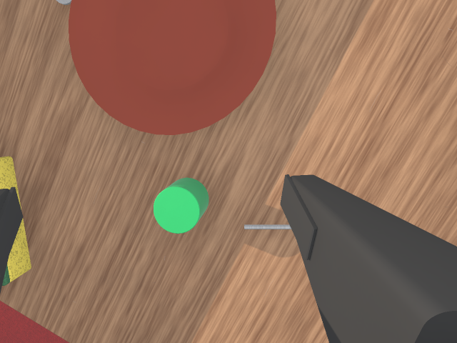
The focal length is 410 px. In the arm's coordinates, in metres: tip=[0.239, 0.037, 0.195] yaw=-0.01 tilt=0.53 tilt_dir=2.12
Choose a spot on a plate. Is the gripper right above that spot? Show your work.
Plate: pixel (171, 58)
Spot straight below the gripper: (238, 134)
Gap right in the image ≈ -0.054 m
Gap up in the image ≈ 0.064 m
Image right, in the arm's axes = (cos(yaw), sin(yaw)) = (cos(-0.01), sin(-0.01)) = (1.000, -0.010)
Image up, in the arm's axes = (-sin(yaw), cos(yaw)) = (0.010, 1.000)
Move = gap right × image right + gap up × image up = -0.054 × (1.000, -0.010) + 0.064 × (0.010, 1.000) = (-0.053, 0.065) m
Target = tip + move = (0.239, 0.037) + (-0.053, 0.065) = (0.186, 0.102) m
Distance to move = √((-0.053)² + 0.065²) = 0.084 m
Lined up (within 0.02 m)? 0.084 ≥ 0.02, so no
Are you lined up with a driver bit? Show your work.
Driver bit: pixel (267, 226)
Spot straight below the gripper: (238, 134)
Gap right in the image ≈ 0.023 m
Gap up in the image ≈ -0.077 m
Image right, in the arm's axes = (cos(yaw), sin(yaw)) = (cos(-0.01), sin(-0.01)) = (1.000, -0.010)
Image up, in the arm's axes = (-sin(yaw), cos(yaw)) = (0.010, 1.000)
Move = gap right × image right + gap up × image up = 0.023 × (1.000, -0.010) + (-0.077) × (0.010, 1.000) = (0.022, -0.077) m
Target = tip + move = (0.239, 0.037) + (0.022, -0.077) = (0.261, -0.040) m
Distance to move = √(0.022² + (-0.077)²) = 0.080 m
Lined up (within 0.02 m)? 0.080 ≥ 0.02, so no
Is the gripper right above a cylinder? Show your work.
Cylinder: pixel (181, 205)
Spot straight below the gripper: (238, 134)
Gap right in the image ≈ -0.040 m
Gap up in the image ≈ -0.050 m
Image right, in the arm's axes = (cos(yaw), sin(yaw)) = (cos(-0.01), sin(-0.01)) = (1.000, -0.010)
Image up, in the arm's axes = (-sin(yaw), cos(yaw)) = (0.010, 1.000)
Move = gap right × image right + gap up × image up = -0.040 × (1.000, -0.010) + (-0.050) × (0.010, 1.000) = (-0.041, -0.050) m
Target = tip + move = (0.239, 0.037) + (-0.041, -0.050) = (0.198, -0.013) m
Distance to move = √((-0.041)² + (-0.050)²) = 0.065 m
Lined up (within 0.02 m)? 0.065 ≥ 0.02, so no
